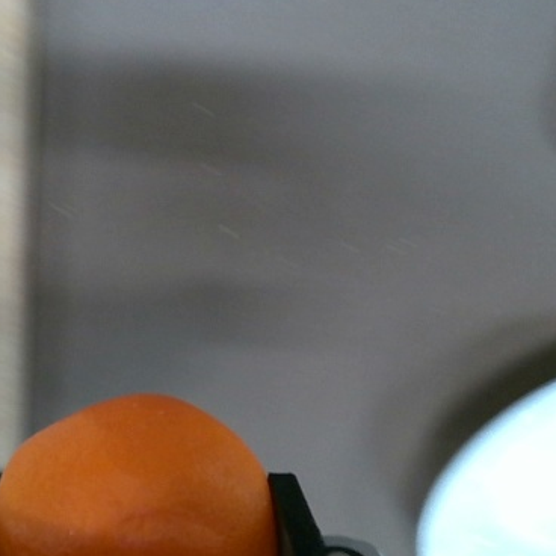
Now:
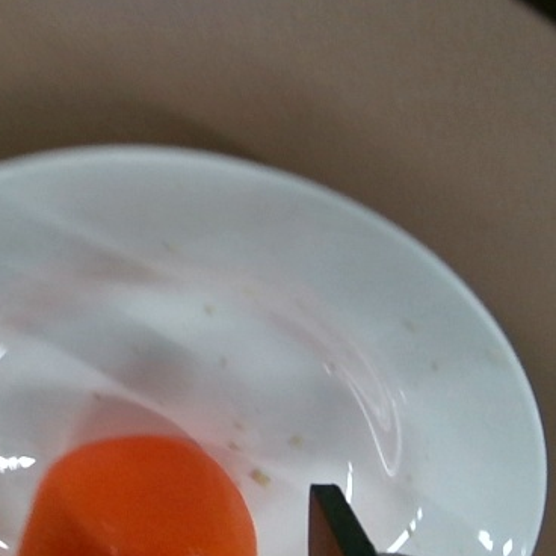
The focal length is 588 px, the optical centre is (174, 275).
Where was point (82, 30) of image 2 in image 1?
[548, 293]
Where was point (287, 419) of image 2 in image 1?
out of view
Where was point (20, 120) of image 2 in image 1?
[517, 344]
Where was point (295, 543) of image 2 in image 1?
out of view
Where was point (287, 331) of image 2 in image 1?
out of view
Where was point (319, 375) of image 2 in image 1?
out of view
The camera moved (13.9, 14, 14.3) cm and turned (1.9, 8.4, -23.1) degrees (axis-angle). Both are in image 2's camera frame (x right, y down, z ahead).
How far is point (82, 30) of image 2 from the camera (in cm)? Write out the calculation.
Match in image 1: (548, 293)
Lens distortion: small
Without the rotation = (548, 293) rotated by (-1.9, -8.4, 23.1) degrees = (403, 429)
Parallax in y = 429 - 30 = 399 px
Pixels from centre = 429 - 275 = 154 px
Depth = (focal length * move down - pixels from centre * move ahead) / parallax = (588 * 14 - 154 * 14.3) / 399 = (8232 - 2202.2) / 399 = 6029.8 / 399 = 15.1 cm
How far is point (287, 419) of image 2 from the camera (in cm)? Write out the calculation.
Match in image 1: out of view, so can't triangulate
Estimated depth ≈ 19.0 cm
